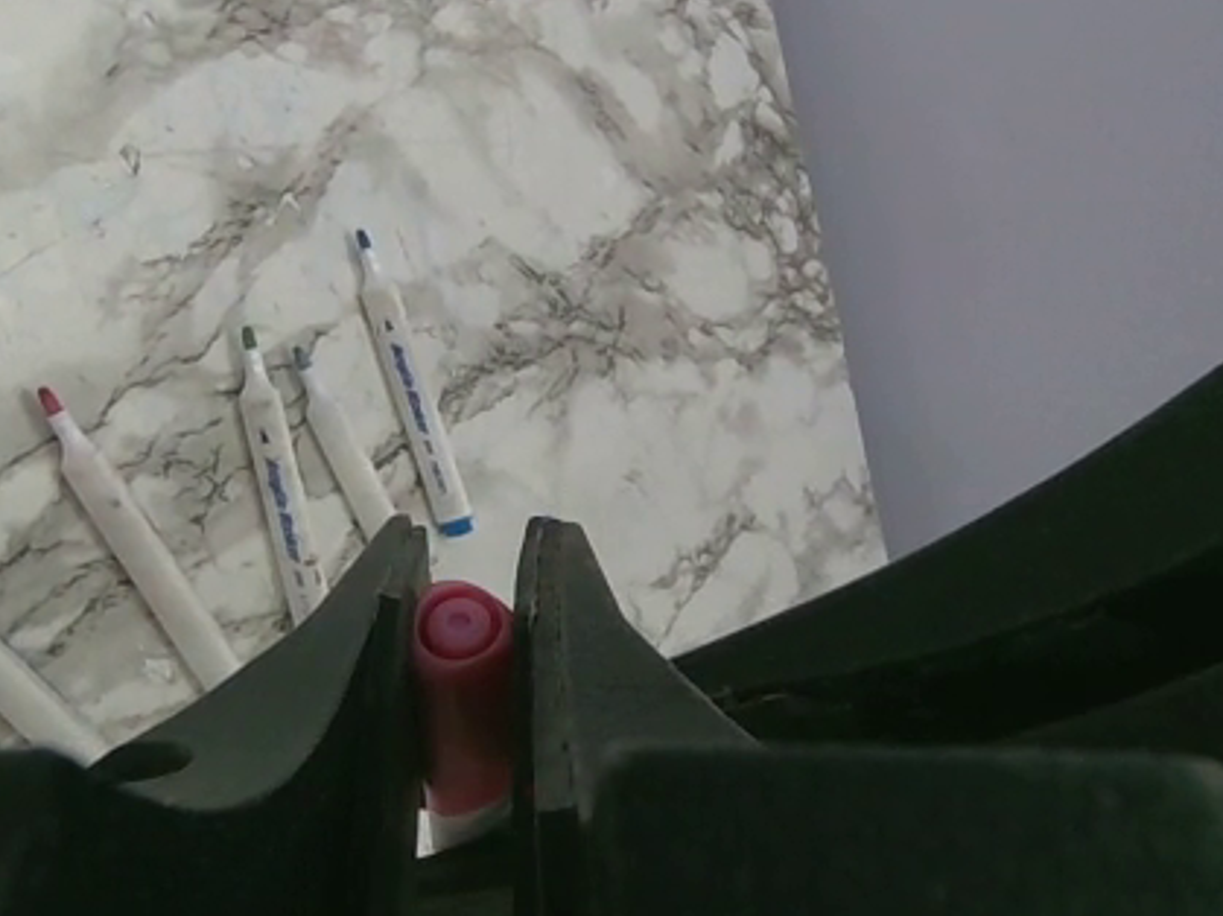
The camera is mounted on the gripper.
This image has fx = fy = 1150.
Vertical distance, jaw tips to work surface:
18.6cm.
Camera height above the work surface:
28.7cm.
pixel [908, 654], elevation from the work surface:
23.4cm.
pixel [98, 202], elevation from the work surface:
0.0cm.
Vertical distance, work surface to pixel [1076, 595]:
25.2cm.
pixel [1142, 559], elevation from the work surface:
25.9cm.
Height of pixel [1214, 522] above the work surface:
26.6cm.
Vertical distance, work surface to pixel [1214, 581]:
26.5cm.
